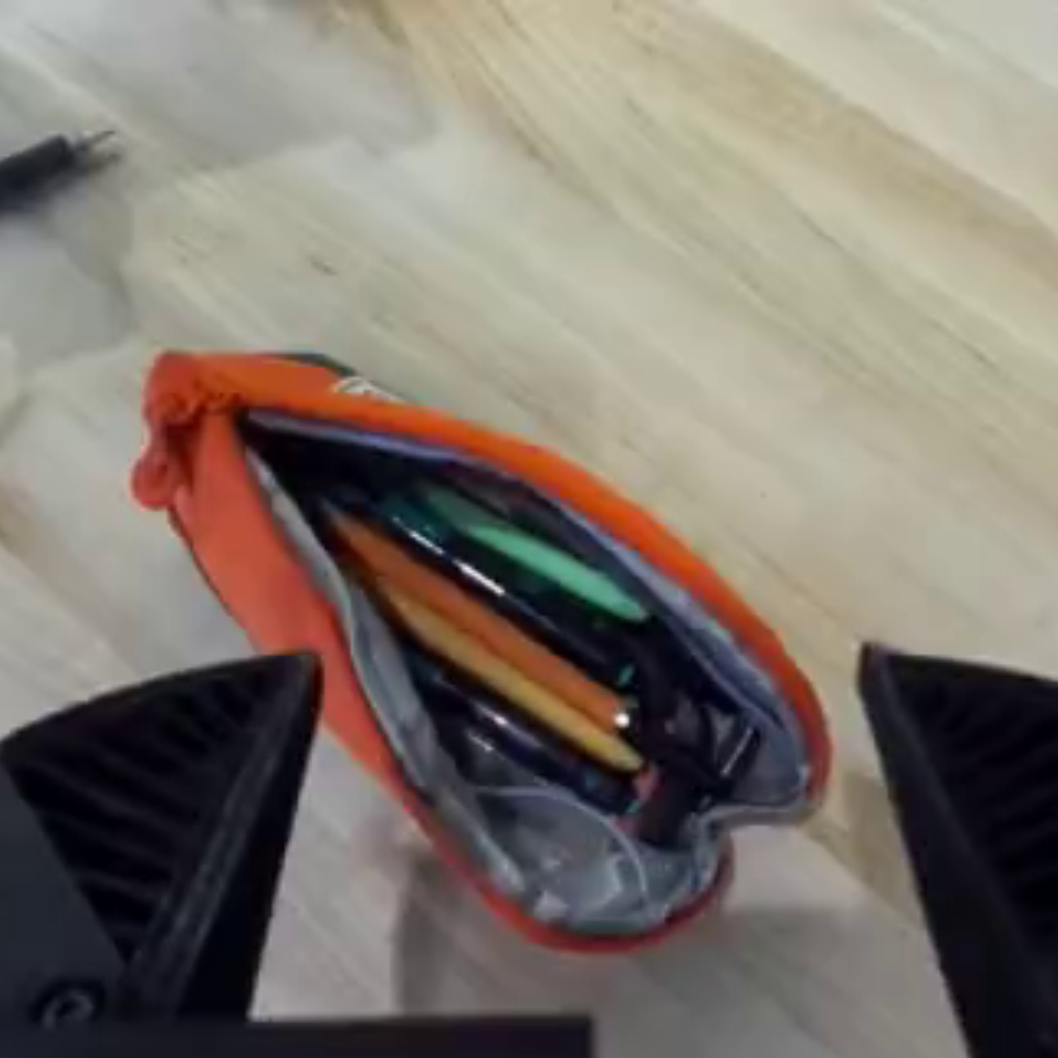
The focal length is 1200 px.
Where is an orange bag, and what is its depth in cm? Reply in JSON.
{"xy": [594, 886], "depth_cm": 31.4}
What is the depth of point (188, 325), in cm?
42.6
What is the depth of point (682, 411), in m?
0.411
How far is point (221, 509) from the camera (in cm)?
32.1
